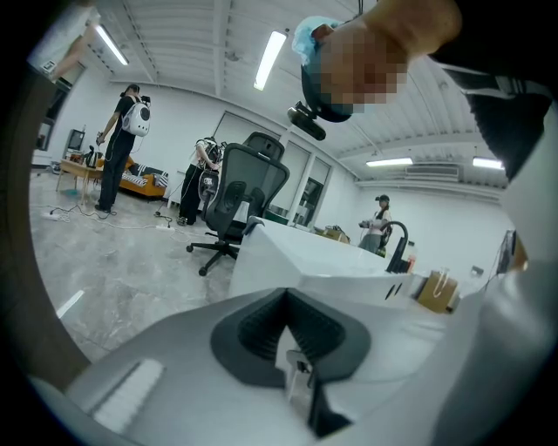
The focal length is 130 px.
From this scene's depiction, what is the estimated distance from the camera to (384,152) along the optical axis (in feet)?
7.348

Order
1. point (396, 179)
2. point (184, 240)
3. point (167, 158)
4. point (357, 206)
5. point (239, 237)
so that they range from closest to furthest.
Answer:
point (239, 237) < point (184, 240) < point (167, 158) < point (396, 179) < point (357, 206)

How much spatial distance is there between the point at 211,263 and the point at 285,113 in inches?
130.00

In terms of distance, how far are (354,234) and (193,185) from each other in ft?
14.507

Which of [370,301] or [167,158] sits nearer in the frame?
[370,301]

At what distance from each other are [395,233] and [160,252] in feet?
14.762

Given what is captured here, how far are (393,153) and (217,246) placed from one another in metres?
3.739

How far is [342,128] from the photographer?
2.343m

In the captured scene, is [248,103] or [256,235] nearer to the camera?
[256,235]

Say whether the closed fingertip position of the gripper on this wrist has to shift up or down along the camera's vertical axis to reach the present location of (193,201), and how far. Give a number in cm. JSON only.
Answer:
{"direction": "up", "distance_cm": 35.9}

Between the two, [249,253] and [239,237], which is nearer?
[249,253]

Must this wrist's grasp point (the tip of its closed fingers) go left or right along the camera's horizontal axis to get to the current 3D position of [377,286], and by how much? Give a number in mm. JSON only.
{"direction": "right", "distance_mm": 363}

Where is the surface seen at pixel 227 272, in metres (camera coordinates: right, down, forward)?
(-0.464, 0.428, 1.044)

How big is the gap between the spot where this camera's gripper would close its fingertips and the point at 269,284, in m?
0.264

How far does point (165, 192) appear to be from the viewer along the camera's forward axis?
7.435 feet

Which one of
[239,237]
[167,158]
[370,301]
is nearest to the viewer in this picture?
[370,301]

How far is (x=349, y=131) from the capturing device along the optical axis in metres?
2.360

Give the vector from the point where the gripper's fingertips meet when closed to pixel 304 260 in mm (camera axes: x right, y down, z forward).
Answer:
(55, 46, 229)

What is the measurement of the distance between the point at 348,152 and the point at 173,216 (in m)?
4.176

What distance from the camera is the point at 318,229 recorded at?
11.367ft

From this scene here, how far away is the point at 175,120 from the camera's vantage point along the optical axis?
1.994 meters

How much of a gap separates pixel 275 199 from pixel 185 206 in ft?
7.039

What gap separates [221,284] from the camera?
87.0 cm

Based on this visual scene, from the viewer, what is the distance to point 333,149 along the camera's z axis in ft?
10.833

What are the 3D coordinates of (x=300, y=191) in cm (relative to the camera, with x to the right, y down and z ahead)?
(52.2, -85.6, 346.8)

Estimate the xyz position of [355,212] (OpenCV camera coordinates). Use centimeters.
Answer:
(253.9, -36.4, 413.4)

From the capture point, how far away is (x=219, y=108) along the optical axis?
2315 mm
